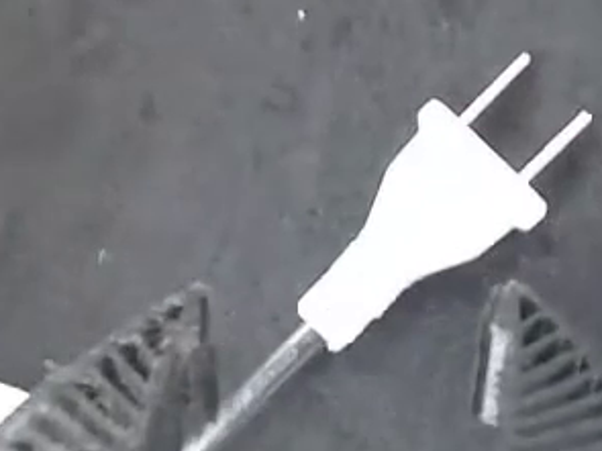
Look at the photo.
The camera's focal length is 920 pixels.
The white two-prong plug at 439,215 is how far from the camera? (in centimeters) 14.8 centimetres
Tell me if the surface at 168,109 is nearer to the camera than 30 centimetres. yes
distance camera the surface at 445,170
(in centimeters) 14.8 centimetres
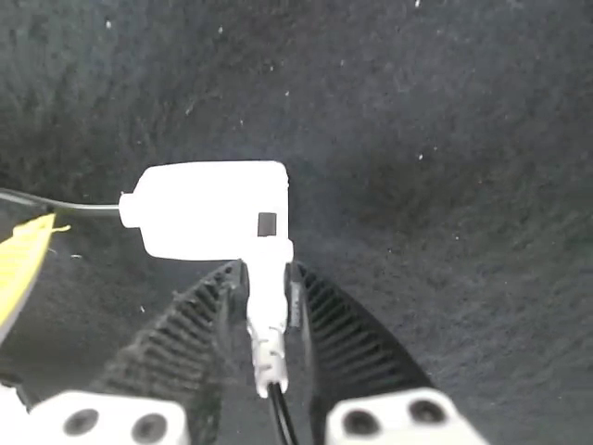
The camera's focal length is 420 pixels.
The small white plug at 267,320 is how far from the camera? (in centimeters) 12.3 centimetres
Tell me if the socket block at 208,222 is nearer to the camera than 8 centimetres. no
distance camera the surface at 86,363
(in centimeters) 20.7 centimetres
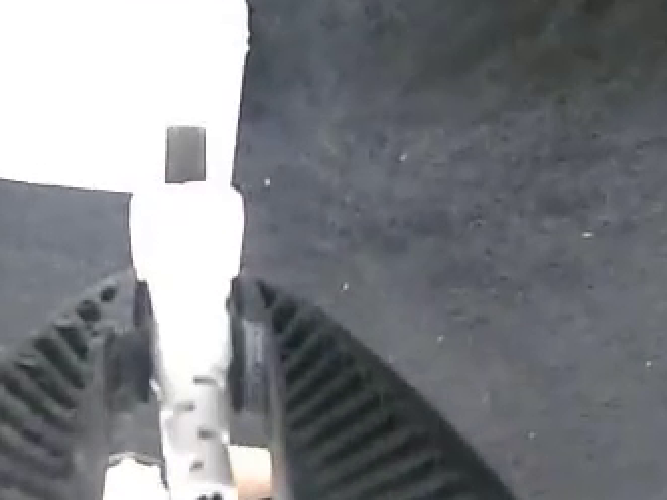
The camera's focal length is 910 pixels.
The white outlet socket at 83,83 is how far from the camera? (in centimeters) 12.9 centimetres
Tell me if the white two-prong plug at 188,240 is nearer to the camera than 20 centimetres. yes
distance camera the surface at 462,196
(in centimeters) 17.0 centimetres
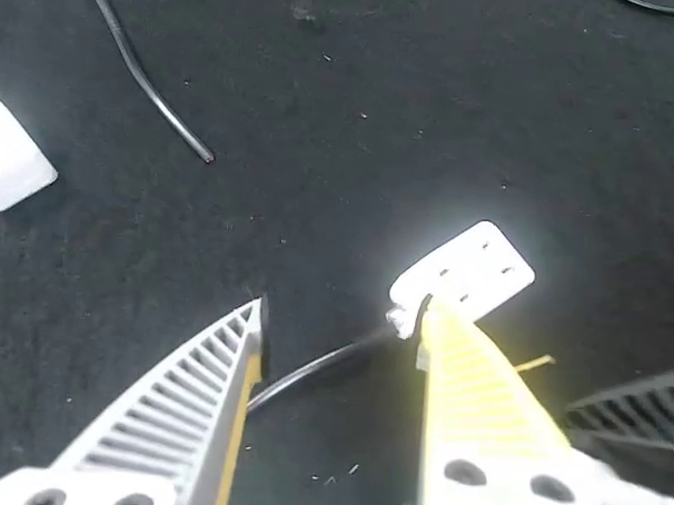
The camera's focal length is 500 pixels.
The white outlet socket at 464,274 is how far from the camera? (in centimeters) 19.0 centimetres
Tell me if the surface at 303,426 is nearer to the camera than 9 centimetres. no
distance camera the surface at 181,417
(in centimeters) 8.9 centimetres
